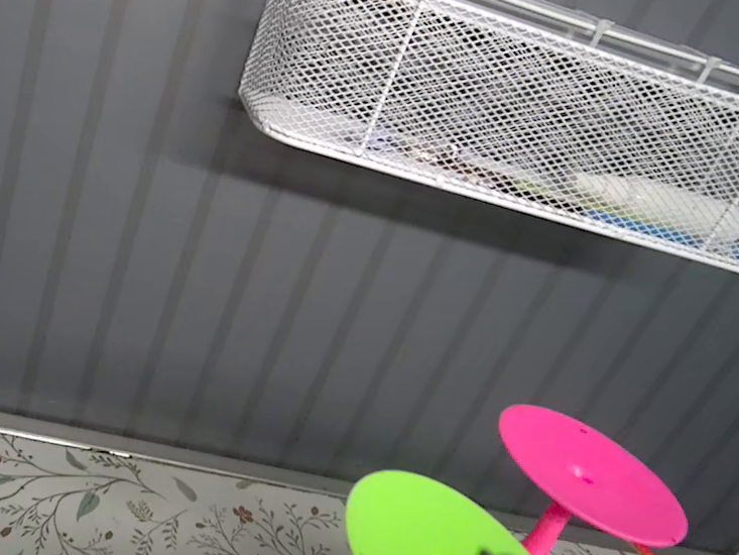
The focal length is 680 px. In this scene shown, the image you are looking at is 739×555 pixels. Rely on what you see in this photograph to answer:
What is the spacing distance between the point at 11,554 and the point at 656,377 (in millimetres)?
657

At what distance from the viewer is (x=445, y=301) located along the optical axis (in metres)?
0.712

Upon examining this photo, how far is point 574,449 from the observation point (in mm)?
367

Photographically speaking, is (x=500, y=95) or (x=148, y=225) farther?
(x=148, y=225)

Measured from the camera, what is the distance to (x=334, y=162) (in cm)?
60.2

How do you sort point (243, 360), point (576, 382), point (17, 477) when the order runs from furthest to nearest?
1. point (576, 382)
2. point (243, 360)
3. point (17, 477)

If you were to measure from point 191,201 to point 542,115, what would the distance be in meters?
0.272

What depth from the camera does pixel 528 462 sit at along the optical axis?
34.2 centimetres

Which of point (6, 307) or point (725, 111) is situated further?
point (6, 307)

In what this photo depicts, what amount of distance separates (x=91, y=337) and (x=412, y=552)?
1.459ft

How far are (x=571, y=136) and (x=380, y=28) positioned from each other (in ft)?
0.519

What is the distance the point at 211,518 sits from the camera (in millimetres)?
629

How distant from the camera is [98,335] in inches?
24.14

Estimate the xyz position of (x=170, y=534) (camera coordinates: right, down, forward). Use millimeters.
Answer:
(-174, 211, 592)

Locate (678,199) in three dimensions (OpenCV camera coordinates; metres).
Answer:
(0.203, -0.056, 0.578)

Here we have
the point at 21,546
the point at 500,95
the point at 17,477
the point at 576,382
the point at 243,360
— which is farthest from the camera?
the point at 576,382

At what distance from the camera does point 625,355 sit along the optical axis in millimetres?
811

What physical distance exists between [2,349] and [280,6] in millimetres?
396

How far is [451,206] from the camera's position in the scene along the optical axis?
25.99 inches

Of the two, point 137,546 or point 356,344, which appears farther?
point 356,344

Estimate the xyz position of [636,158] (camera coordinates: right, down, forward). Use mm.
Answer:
(171, -80, 551)

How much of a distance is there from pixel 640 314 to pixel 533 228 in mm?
157

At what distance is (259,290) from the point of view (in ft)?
2.109
